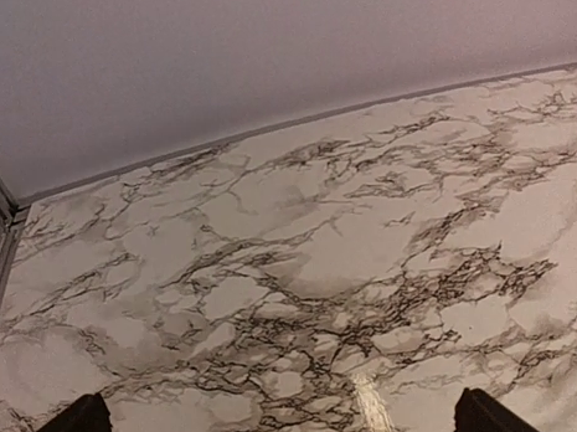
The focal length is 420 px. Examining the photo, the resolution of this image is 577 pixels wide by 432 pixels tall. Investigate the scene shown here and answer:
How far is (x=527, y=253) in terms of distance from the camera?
1.115ft

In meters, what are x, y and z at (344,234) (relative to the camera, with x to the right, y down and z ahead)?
(0.053, 0.017, 0.394)

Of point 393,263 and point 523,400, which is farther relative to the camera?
point 393,263

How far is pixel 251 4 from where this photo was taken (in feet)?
1.525

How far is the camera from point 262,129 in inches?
22.26

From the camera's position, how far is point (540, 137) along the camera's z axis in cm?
45.7

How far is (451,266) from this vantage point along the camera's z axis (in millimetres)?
346

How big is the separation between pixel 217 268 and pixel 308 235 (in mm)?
91

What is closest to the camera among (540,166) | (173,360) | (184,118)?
(173,360)

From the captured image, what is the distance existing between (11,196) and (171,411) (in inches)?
18.10

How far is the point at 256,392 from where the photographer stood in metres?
0.291

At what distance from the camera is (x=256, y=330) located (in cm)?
33.0

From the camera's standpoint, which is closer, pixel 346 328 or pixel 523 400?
pixel 523 400

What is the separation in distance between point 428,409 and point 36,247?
45.3 centimetres

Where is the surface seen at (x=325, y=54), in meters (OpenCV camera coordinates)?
(0.050, -0.215, 0.529)

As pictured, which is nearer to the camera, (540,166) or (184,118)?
(540,166)

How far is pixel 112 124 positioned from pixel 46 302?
0.256m

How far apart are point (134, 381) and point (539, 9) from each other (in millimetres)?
742

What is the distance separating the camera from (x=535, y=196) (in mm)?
387

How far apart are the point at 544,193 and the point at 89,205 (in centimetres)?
53.1

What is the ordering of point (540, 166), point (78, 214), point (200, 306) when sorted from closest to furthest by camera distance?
point (200, 306) → point (540, 166) → point (78, 214)

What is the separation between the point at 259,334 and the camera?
1.075 feet

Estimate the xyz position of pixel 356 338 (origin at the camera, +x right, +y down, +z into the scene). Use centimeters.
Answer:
(5.3, 9.4, 31.3)
